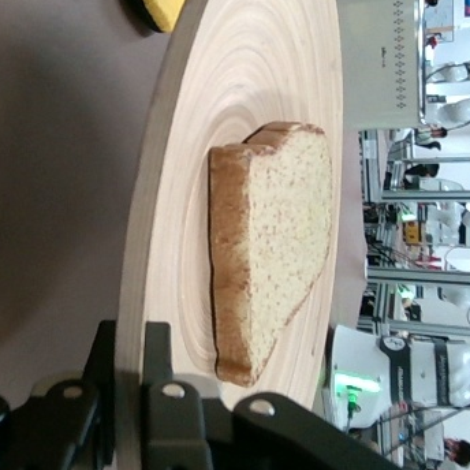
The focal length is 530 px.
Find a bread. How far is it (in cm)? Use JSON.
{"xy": [269, 183], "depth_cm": 25.2}
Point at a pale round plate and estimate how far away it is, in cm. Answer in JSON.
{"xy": [252, 60], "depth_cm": 24.6}
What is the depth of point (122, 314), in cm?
12.9
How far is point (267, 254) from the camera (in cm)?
25.4
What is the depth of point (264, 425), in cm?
10.4
